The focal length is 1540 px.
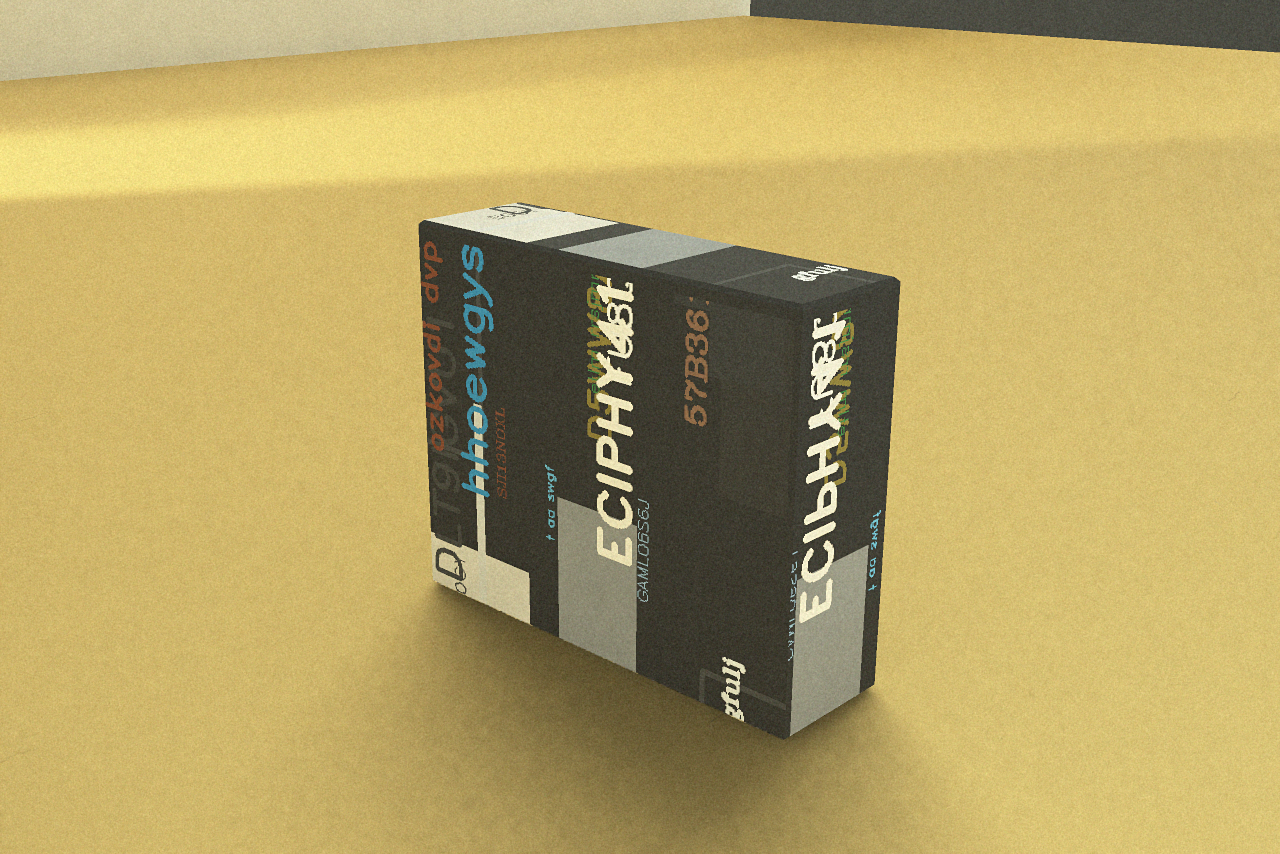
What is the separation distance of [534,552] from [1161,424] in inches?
8.02

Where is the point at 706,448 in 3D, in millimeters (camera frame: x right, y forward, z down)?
(11, 253, 4)

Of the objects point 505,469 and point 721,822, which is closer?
point 721,822

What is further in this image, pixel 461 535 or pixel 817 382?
pixel 461 535

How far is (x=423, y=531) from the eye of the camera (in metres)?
0.34

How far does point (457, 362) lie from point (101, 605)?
0.09m

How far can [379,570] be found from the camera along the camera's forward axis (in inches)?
12.66

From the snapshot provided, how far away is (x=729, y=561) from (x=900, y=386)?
0.658ft

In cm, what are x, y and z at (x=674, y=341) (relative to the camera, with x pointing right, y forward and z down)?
(0.6, 25.2, -1.4)

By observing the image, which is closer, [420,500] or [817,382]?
[817,382]

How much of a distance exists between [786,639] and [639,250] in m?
0.07

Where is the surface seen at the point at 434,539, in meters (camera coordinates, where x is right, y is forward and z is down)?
(-0.042, 0.312, 0.023)

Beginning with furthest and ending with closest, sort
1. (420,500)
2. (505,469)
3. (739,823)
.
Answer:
(420,500), (505,469), (739,823)

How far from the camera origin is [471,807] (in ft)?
0.78

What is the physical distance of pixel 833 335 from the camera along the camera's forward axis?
0.24m

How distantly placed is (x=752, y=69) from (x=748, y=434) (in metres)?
1.03

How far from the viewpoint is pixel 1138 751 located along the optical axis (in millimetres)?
256

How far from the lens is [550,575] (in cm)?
28.9

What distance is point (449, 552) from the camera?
1.014 feet

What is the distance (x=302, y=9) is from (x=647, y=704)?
115.6 centimetres

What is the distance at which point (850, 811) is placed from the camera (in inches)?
9.38

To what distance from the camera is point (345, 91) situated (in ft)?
3.55

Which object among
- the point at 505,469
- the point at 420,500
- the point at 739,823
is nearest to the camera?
the point at 739,823
